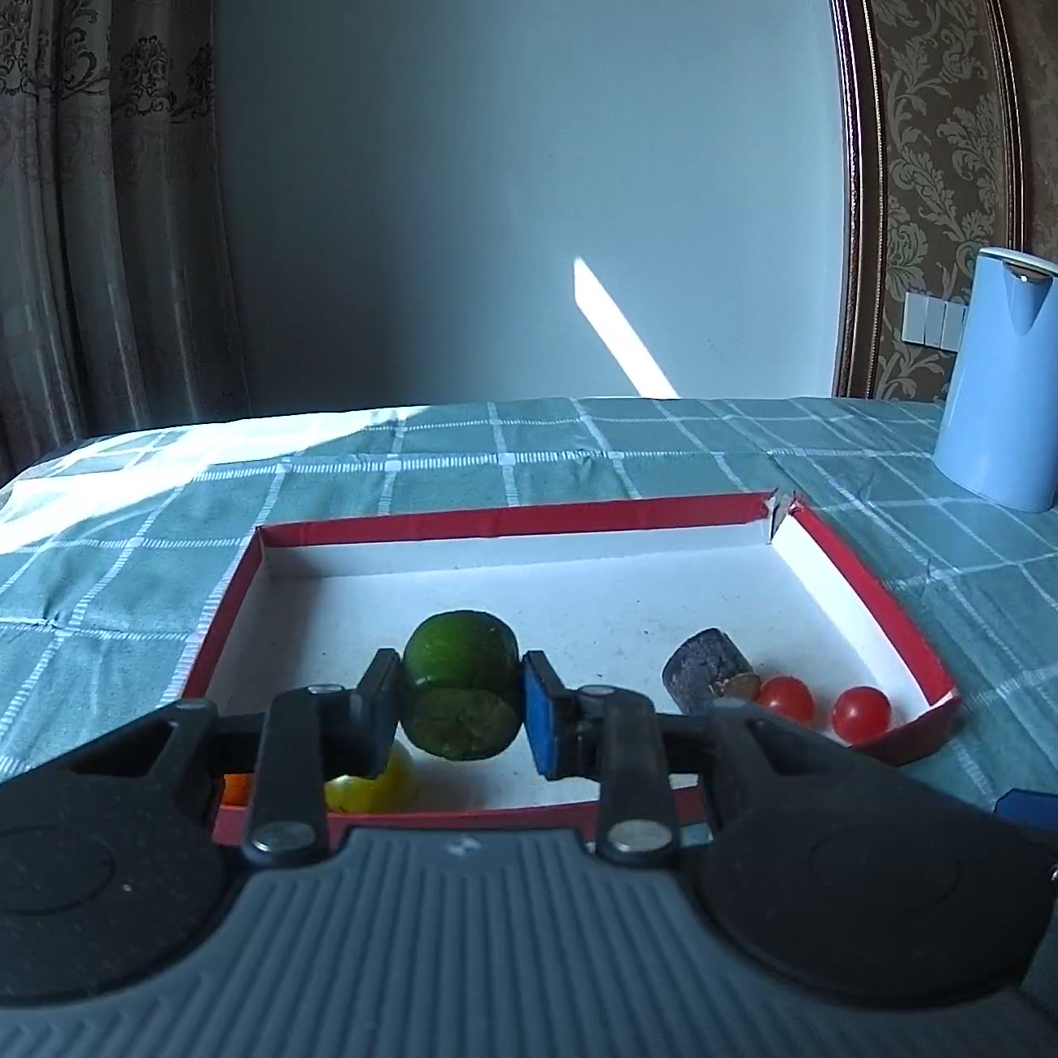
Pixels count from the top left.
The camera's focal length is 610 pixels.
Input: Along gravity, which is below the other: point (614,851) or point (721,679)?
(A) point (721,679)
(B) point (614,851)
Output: A
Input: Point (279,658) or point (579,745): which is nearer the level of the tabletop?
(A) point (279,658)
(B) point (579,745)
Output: A
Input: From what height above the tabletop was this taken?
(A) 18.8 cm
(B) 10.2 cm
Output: A
